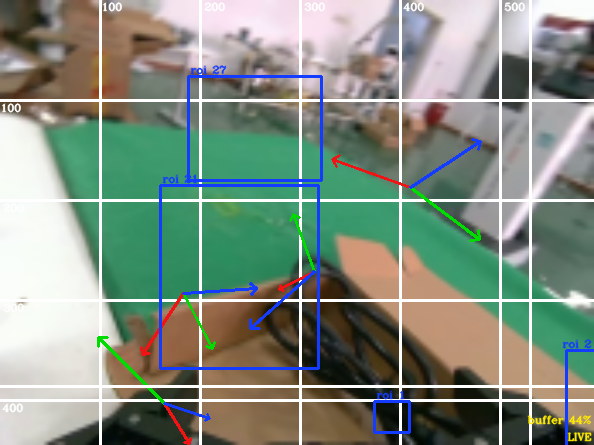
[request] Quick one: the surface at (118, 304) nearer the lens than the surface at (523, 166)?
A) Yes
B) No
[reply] A
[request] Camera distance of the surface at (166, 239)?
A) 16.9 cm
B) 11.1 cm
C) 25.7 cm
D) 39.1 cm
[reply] D
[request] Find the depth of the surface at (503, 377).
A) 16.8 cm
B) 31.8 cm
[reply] B
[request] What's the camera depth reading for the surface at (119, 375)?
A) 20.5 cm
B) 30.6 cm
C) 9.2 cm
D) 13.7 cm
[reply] A
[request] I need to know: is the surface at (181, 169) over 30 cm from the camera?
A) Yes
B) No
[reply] A
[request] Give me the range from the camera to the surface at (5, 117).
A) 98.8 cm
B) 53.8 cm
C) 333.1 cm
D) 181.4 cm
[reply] B
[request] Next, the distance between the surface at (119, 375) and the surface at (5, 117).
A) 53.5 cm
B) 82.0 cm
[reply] A
